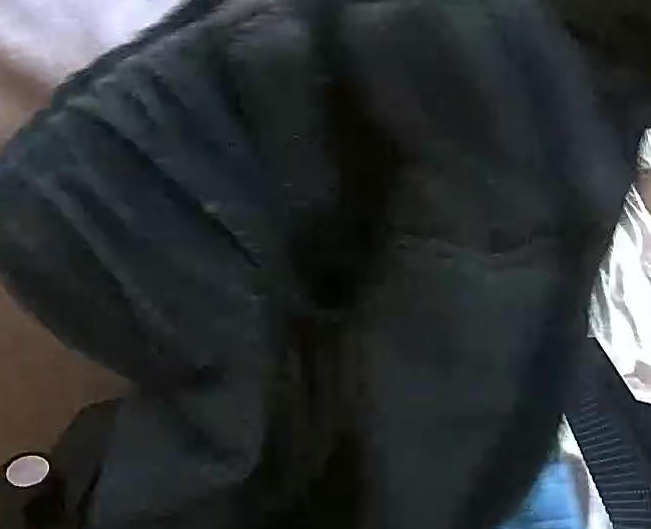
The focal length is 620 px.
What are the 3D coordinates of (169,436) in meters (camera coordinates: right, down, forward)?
(-0.024, 0.026, 0.088)

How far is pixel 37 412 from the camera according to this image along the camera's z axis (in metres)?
0.13

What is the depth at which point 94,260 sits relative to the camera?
0.08 m

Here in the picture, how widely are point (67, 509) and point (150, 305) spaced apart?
0.03m

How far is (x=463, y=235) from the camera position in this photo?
8.4 centimetres

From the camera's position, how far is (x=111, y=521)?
0.08 meters

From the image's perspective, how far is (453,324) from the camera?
3.34 inches

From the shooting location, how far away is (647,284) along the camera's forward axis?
1.795 ft

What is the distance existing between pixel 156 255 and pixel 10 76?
0.10 metres

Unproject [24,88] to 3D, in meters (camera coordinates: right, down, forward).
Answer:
(-0.085, -0.046, 0.152)

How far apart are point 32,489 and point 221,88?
64mm

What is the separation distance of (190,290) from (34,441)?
7.1 centimetres

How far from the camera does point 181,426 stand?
0.09m

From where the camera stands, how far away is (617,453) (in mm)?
87

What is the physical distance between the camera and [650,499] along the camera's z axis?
2.95 inches

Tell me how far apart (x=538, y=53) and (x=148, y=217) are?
6.0 cm

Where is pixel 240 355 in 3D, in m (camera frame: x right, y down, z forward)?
(-0.013, 0.013, 0.089)
